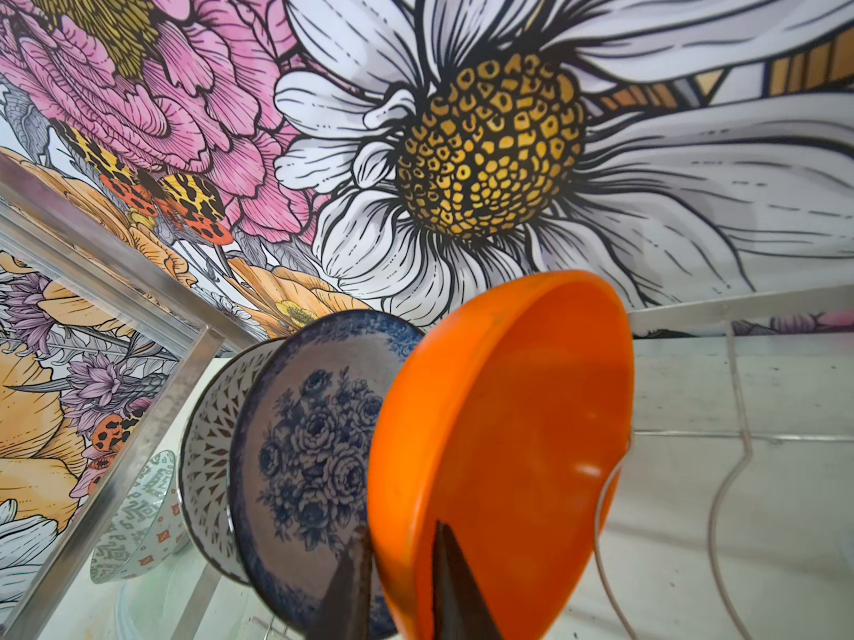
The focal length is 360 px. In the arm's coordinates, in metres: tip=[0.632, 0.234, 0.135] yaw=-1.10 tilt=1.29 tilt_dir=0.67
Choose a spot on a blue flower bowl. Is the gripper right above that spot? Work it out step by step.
Blue flower bowl: at (313, 402)
Going straight down, the gripper lands at: (487, 585)
Error right in the picture ≈ -0.059 m
Error up in the picture ≈ 0.072 m
Picture right, in the arm's axes = (cos(yaw), sin(yaw)) = (cos(-1.10), sin(-1.10)) = (0.454, -0.891)
Picture up, in the arm's axes = (-sin(yaw), cos(yaw)) = (0.891, 0.454)
Move = error right × picture right + error up × picture up = -0.059 × (0.454, -0.891) + 0.072 × (0.891, 0.454) = (0.037, 0.085) m
Target = tip + move = (0.632, 0.234) + (0.037, 0.085) = (0.669, 0.319) m
Length of the move = √(0.037² + 0.085²) = 0.093 m
Lined up (within 0.02 m)? 0.093 ≥ 0.02, so no
